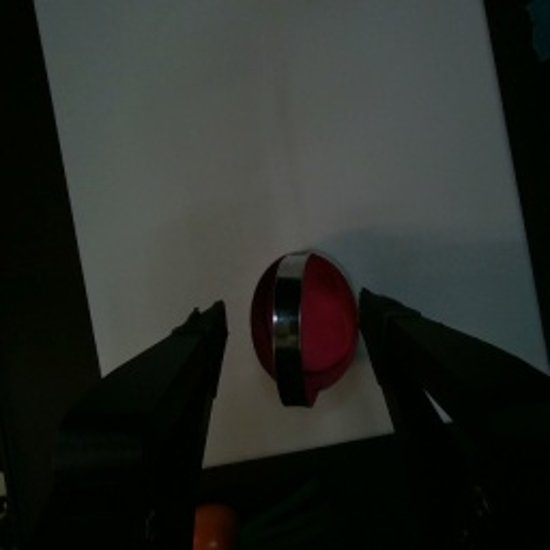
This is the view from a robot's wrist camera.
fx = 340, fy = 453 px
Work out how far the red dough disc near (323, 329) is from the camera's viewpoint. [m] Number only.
0.17
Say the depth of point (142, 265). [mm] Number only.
229
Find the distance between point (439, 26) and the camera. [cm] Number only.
18
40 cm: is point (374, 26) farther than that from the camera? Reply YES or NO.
NO
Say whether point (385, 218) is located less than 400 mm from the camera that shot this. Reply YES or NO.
YES
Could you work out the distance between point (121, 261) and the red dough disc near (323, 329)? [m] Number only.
0.15
